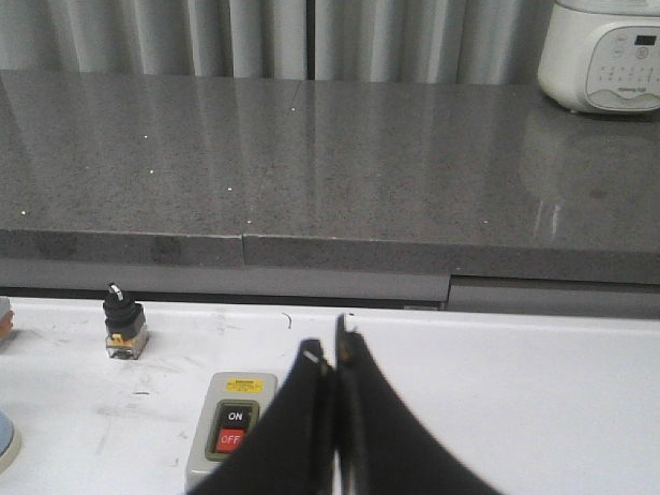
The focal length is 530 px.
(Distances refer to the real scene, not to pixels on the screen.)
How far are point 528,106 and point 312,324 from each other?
2.050 ft

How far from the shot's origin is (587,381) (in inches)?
20.12

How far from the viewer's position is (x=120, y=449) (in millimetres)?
437

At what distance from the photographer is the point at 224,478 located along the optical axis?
6.5cm

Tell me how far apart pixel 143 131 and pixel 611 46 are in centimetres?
72.5

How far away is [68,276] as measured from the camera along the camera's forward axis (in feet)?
1.949

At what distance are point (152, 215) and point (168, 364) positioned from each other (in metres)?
0.164

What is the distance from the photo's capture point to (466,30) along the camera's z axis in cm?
105.8

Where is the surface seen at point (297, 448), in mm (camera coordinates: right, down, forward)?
(-4, 27, 72)

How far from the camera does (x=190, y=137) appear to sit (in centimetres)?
78.0

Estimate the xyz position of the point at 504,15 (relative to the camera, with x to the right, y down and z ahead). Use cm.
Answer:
(33.4, -44.5, 101.2)

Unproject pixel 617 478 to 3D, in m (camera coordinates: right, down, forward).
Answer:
(0.225, 0.181, 0.424)

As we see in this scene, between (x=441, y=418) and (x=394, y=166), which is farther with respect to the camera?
(x=394, y=166)

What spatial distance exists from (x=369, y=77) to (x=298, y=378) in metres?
1.058

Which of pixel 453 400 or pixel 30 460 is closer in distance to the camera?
pixel 30 460

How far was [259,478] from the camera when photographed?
2.57 inches

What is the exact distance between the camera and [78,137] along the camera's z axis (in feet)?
2.529

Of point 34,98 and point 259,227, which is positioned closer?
point 259,227

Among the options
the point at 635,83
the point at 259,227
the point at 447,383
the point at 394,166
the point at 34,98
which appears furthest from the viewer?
the point at 34,98

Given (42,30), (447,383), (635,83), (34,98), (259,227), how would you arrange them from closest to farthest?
(447,383), (259,227), (635,83), (34,98), (42,30)

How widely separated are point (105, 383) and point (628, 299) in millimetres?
543

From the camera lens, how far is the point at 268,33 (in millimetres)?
1067

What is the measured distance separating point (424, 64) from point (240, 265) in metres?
0.711
